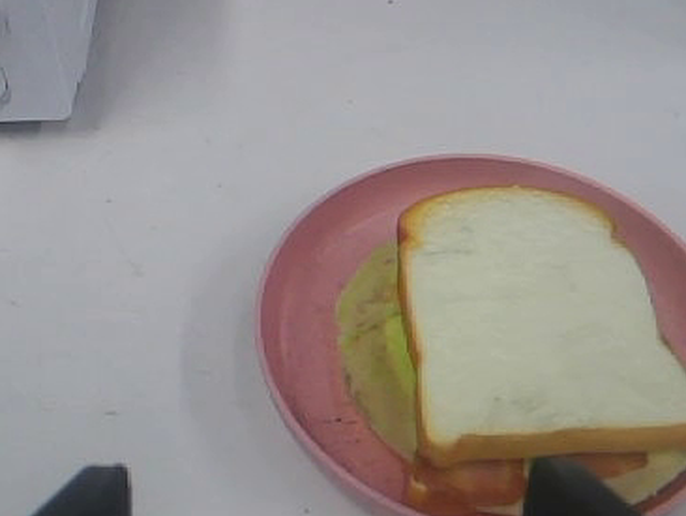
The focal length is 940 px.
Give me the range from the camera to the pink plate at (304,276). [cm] Estimated at 44.2 cm.
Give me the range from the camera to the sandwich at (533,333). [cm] Estimated at 37.4 cm.
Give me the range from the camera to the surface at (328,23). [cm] Estimated at 60.0 cm.
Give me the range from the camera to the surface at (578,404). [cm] Estimated at 35.4 cm.
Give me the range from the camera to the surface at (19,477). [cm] Estimated at 38.4 cm.
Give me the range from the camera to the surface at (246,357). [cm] Estimated at 42.7 cm.
